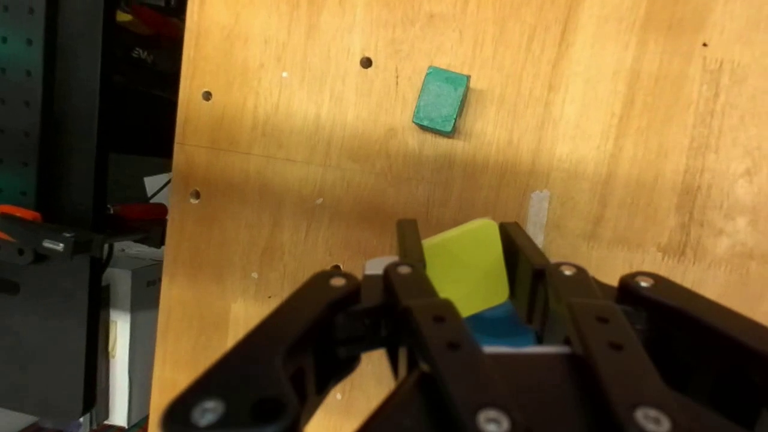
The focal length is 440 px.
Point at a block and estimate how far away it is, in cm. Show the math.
Pixel: (446, 84)
Edge pixels: (431, 131), (450, 71)
Size in pixels = sqrt((450 - 431)^2 + (131 - 71)^2) = 63 px
Physical size ≈ 3.9 cm
Depth = focal length * physical size / size in pixels = 440 * 3.9 / 63 = 27.2 cm
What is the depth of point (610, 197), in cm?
30.5
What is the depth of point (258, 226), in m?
0.355
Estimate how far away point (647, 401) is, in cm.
7.1
